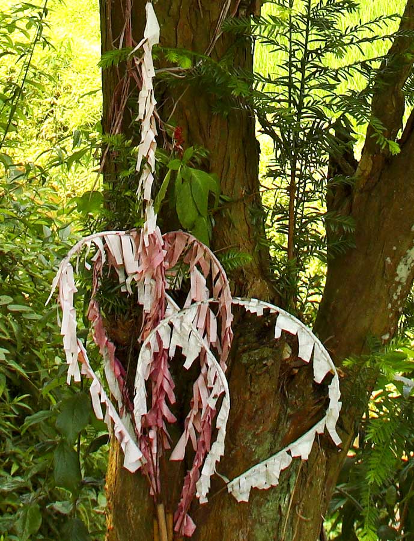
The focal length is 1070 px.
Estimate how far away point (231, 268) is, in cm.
240.1
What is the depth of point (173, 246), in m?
2.370
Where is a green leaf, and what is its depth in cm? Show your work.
Pixel: (74, 416)
Endpoints: (68, 442), (82, 392)
Span in the image = sqrt((82 - 68)^2 + (442 - 392)^2) = 52 px
Actual span: about 12.3 cm
Depth = focal length * actual span / span in the image = 1070 * 12.3 / 52 = 253.1 cm
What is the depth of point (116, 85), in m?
2.425
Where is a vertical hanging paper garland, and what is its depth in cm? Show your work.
Pixel: (173, 331)
Endpoints: (148, 3), (191, 533)
Span in the image = sqrt((191 - 148)^2 + (533 - 3)^2) = 532 px
Actual span: about 117.1 cm
Depth = focal length * actual span / span in the image = 1070 * 117.1 / 532 = 235.5 cm
